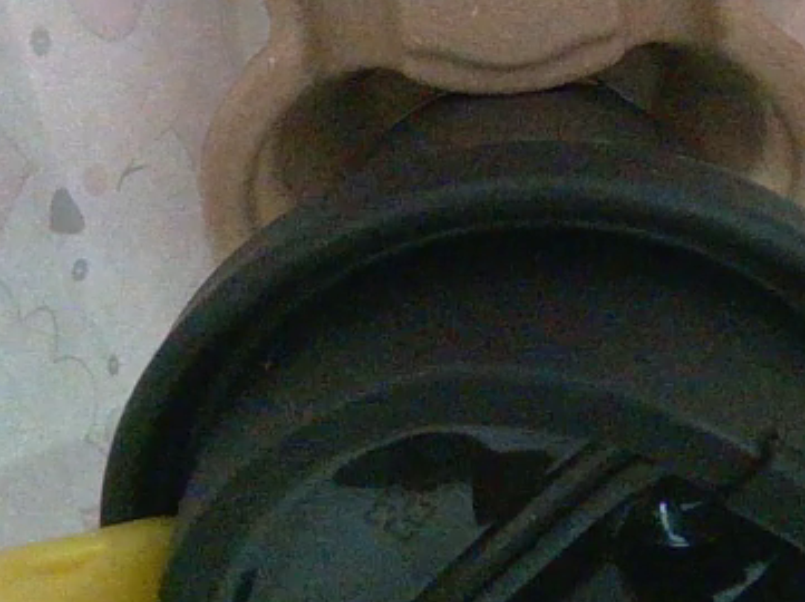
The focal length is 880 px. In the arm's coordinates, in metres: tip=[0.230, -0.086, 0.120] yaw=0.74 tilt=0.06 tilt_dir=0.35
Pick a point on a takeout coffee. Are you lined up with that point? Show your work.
Takeout coffee: at (542, 509)
Going straight down, the gripper lands at: (524, 545)
Offset right in the picture: about 0.001 m
Offset up in the picture: about 0.018 m
Picture right, in the arm's axes = (cos(yaw), sin(yaw)) = (cos(0.74), sin(0.74)) = (0.738, 0.674)
Picture up, in the arm's axes = (-sin(yaw), cos(yaw)) = (-0.674, 0.738)
Move = offset right * picture right + offset up * picture up = 0.001 * (0.738, 0.674) + 0.018 * (-0.674, 0.738) = (-0.011, 0.014) m
Target = tip + move = (0.230, -0.086) + (-0.011, 0.014) = (0.219, -0.072) m
Length of the move = sqrt((-0.011)^2 + 0.014^2) = 0.018 m
Lined up (within 0.02 m)? 0.018 < 0.02, so yes
